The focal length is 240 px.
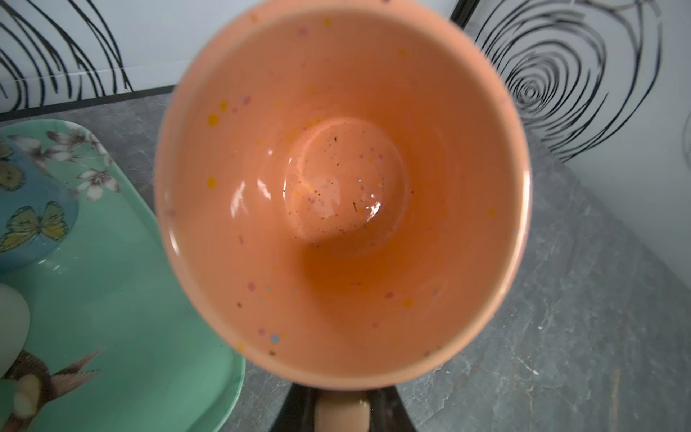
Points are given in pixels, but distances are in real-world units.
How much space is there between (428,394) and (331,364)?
20.6 cm

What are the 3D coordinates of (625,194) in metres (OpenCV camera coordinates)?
(0.500, -0.042, 0.426)

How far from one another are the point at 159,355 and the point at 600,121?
689 millimetres

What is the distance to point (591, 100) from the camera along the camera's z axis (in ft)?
1.388

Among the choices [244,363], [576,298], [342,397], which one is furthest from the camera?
[576,298]

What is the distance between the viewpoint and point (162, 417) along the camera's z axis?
0.558 feet

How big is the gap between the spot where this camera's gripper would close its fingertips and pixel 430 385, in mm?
179

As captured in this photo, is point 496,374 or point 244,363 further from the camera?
point 496,374

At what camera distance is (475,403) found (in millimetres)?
226

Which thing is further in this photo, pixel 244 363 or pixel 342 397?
pixel 244 363

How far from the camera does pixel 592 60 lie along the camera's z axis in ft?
1.331

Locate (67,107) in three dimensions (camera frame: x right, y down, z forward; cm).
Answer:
(-31.9, -12.2, 28.0)

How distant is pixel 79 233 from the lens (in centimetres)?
20.7

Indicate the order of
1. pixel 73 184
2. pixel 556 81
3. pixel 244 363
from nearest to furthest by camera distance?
pixel 244 363, pixel 73 184, pixel 556 81

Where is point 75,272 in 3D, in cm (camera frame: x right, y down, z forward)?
(-21.5, 4.0, 19.4)

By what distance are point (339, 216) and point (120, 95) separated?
36.1 centimetres

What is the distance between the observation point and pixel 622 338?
0.976ft

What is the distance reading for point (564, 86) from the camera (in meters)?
0.444

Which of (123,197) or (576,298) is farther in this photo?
(576,298)

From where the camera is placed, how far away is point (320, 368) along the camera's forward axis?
65 millimetres

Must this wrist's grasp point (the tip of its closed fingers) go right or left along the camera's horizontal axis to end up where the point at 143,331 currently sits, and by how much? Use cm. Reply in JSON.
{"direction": "left", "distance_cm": 15.5}

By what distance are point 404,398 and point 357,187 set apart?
0.195 meters

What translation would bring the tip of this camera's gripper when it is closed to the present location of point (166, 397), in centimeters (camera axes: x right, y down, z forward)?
(-12.7, 7.0, 8.1)

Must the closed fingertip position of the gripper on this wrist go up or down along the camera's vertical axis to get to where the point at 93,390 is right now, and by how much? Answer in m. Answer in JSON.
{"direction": "down", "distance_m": 0.060}

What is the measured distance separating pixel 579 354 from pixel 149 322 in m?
0.436

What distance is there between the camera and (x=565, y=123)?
0.463 m

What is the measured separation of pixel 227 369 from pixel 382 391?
174mm
